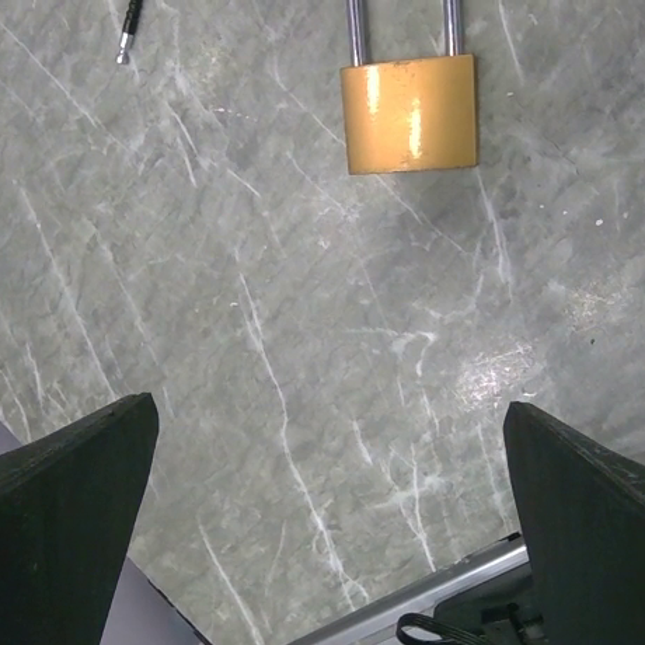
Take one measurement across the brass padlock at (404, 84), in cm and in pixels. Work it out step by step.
Real size ~ 5.5 cm
Edge pixels: (342, 87), (474, 81)
Size in pixels = sqrt((474 - 342)**2 + (87 - 81)**2) = 132 px
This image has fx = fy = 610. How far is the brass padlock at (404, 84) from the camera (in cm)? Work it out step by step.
Distance from the camera = focal length * real size / size in pixels = 610 * 5.5 / 132 = 25.4 cm
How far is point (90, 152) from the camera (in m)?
0.310
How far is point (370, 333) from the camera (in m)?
0.310
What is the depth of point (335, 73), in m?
0.271
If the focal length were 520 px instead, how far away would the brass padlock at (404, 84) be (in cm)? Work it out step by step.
Distance from the camera = focal length * real size / size in pixels = 520 * 5.5 / 132 = 21.7 cm
